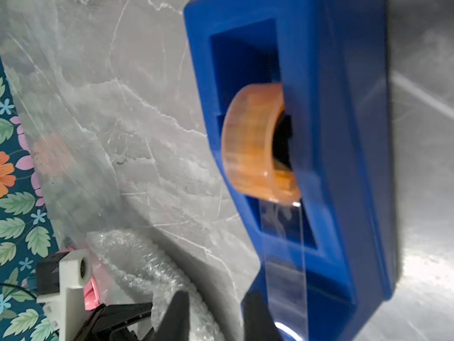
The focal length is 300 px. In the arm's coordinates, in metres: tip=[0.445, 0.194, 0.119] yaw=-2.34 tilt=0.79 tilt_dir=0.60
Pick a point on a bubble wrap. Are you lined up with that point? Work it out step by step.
Bubble wrap: pixel (145, 272)
Spot straight below the gripper: (270, 247)
Gap right in the picture ~ -0.180 m
Gap up in the picture ~ -0.155 m
Picture right, in the arm's axes = (cos(yaw), sin(yaw)) = (cos(-2.34), sin(-2.34)) = (-0.696, -0.718)
Picture up, in the arm's axes = (-sin(yaw), cos(yaw)) = (0.718, -0.696)
Move = gap right * picture right + gap up * picture up = -0.180 * (-0.696, -0.718) + (-0.155) * (0.718, -0.696) = (0.014, 0.237) m
Goal = tip + move = (0.445, 0.194) + (0.014, 0.237) = (0.459, 0.431) m
Distance to move = sqrt(0.014**2 + 0.237**2) = 0.237 m
Lined up (within 0.02 m)? 0.237 >= 0.02, so no
